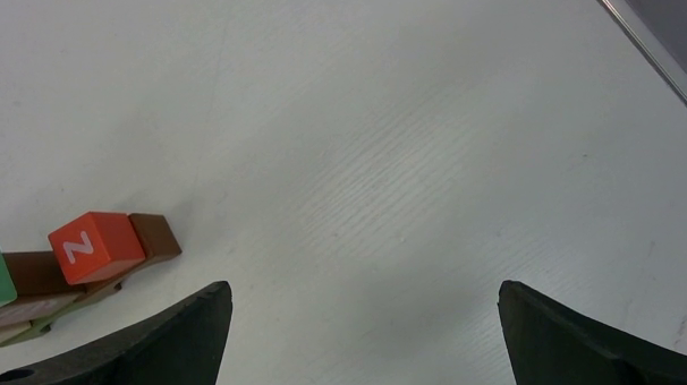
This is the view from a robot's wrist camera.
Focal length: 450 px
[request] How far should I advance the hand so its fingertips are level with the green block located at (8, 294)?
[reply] 0.9 in forward.
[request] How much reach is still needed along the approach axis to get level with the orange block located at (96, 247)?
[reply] Looks like 2.2 in.
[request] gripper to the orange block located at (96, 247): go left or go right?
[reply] Hmm, left.
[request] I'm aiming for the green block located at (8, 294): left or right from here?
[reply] Left, I think.
